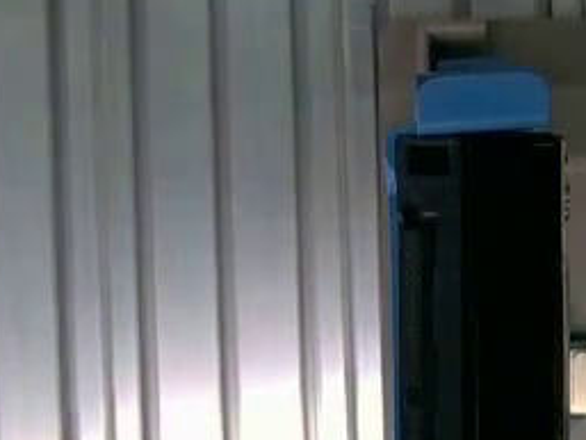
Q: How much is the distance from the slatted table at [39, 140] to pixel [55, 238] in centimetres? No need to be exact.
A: 5 cm.
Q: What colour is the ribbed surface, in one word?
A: Silver
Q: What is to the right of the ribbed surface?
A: A black object with a blue part at its top is to the right of the ribbed surface.
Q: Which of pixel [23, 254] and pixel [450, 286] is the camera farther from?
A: Pixel [23, 254].
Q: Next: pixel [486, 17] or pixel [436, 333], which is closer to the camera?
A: Pixel [436, 333].
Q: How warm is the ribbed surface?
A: Can't tell from the photo.
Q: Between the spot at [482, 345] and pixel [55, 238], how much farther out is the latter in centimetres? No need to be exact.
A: 34 cm.
